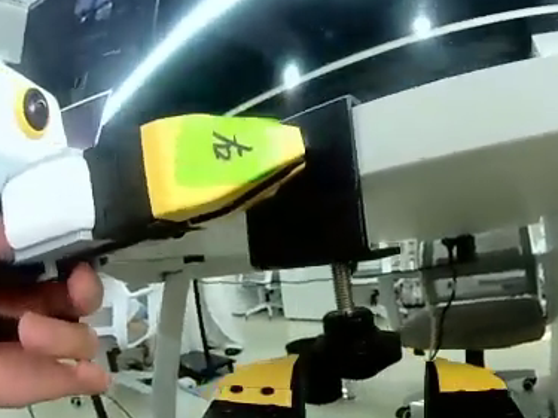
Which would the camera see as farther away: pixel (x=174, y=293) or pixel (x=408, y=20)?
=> Pixel (x=408, y=20).
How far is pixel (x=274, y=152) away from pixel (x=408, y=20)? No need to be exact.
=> 3.42 metres.
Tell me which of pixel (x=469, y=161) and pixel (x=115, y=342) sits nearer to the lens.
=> Pixel (x=469, y=161).
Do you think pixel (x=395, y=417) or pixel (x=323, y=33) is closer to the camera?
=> Pixel (x=395, y=417).
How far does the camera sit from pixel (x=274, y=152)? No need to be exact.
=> 0.10 metres.
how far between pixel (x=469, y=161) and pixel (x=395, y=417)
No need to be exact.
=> 1.29 metres.
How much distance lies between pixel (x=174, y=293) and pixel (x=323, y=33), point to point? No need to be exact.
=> 3.15 metres.
